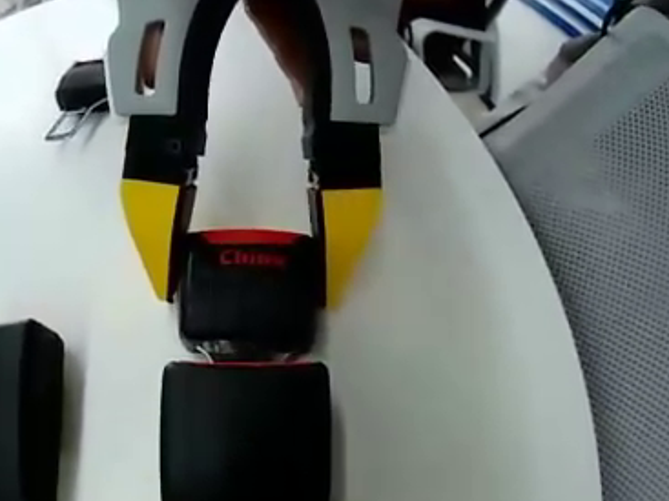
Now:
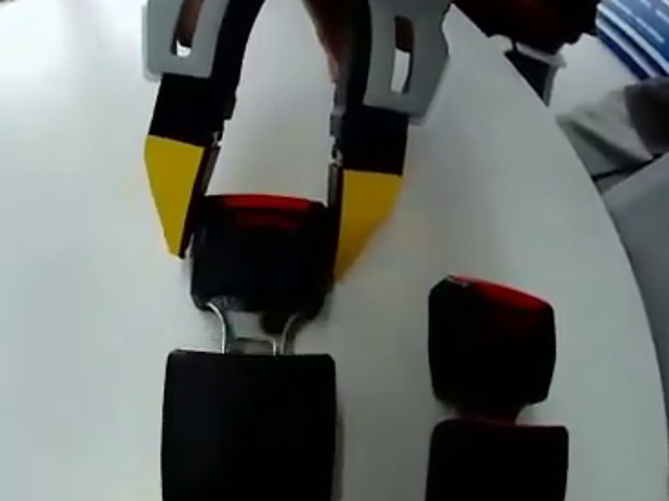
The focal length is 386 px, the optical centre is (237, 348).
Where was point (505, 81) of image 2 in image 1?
hidden
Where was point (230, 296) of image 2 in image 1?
moved
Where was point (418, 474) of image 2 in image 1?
hidden
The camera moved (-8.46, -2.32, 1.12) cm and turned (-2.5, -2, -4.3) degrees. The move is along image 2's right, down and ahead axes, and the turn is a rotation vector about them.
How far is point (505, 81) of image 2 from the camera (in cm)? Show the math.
In image 1: hidden, so can't triangulate
Estimated depth ≈ 20.7 cm
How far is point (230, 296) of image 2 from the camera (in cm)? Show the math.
In image 1: it moved, so can't triangulate
Estimated depth ≈ 13.1 cm
